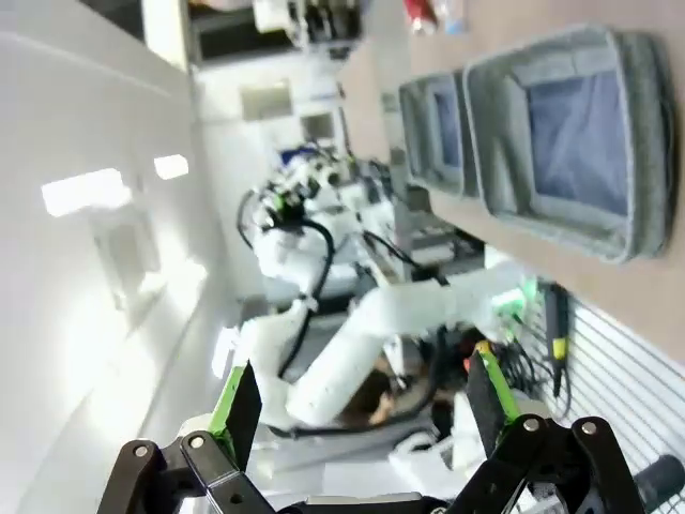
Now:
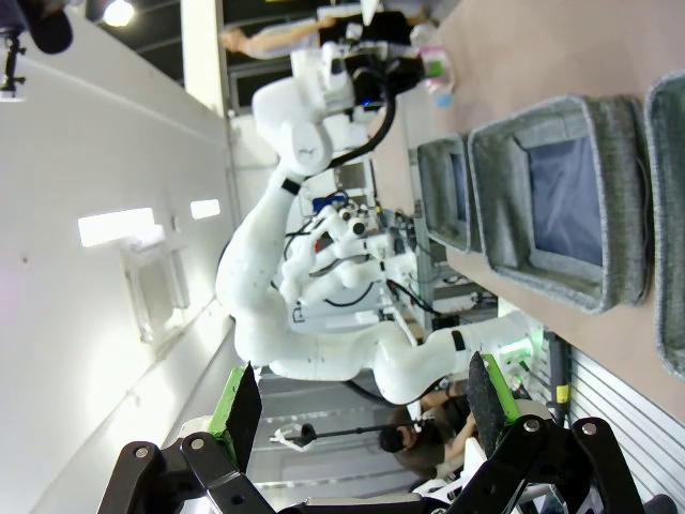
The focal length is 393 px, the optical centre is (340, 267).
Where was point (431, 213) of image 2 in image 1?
[415, 157]
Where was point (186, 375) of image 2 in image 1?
[164, 340]
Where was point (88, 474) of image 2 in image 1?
[72, 452]
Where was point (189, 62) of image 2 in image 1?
[150, 18]
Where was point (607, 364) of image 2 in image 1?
[620, 318]
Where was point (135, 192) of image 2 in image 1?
[100, 155]
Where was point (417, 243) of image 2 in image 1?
[394, 192]
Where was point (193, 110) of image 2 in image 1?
[156, 67]
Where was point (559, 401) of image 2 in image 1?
[555, 355]
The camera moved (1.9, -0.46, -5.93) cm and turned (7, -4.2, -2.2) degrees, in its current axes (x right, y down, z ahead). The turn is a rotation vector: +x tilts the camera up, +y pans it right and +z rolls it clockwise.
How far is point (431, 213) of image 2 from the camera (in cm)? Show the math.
Same point in image 1: (415, 157)
Lens distortion: small
With the camera's turn undone = (415, 157) rotated by (-7, 4.2, 2.2) degrees = (446, 209)
Parallax in x = 446 - 431 = 15 px
Pixels from centre = 446 - 340 = 106 px
Depth = (focal length · move right - pixels from centre · move ahead) / parallax = (393 · 1.9 - 106 · (-5.93)) / 15 = (746.7 - (-628.58)) / 15 = 1375.28 / 15 = 91.7 cm
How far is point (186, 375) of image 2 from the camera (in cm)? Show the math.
Same point in image 1: (164, 340)
Lens distortion: too large to triangulate
Depth by eye ≈ 334.5 cm
